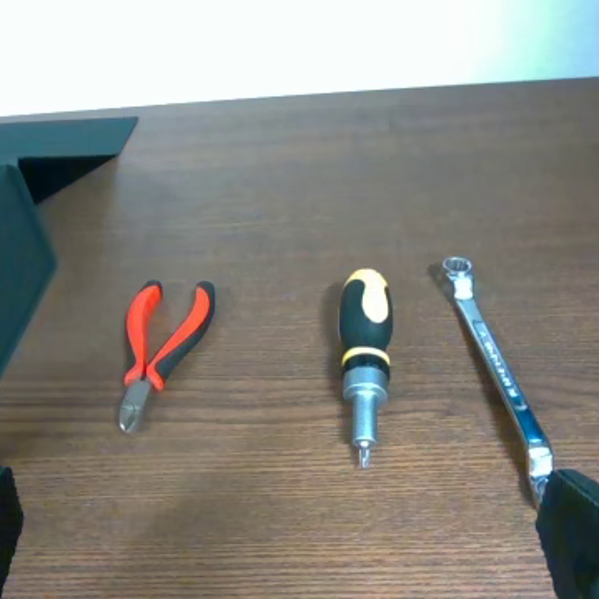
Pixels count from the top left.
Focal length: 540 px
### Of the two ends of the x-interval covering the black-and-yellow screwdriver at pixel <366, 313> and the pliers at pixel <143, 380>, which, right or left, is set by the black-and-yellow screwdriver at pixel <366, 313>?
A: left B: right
B: right

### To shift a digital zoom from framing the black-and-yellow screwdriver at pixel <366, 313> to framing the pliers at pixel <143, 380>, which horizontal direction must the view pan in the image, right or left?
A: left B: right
A: left

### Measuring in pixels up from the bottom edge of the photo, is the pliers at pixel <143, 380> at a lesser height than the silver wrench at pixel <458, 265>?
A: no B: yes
B: yes

